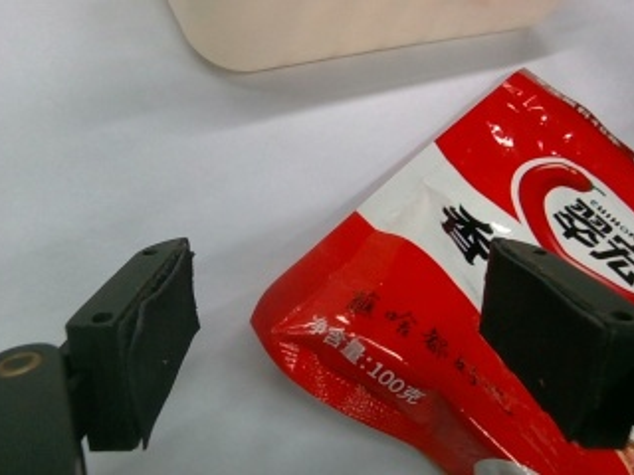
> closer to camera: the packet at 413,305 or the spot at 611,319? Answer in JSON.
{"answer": "spot at 611,319"}
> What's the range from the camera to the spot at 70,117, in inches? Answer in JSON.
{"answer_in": 5.8}
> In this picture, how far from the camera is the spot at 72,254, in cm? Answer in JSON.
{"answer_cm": 13.0}
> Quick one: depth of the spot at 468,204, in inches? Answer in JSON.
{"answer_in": 7.2}
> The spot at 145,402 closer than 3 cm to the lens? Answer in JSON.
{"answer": false}
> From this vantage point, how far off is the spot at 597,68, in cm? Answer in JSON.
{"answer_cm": 27.2}
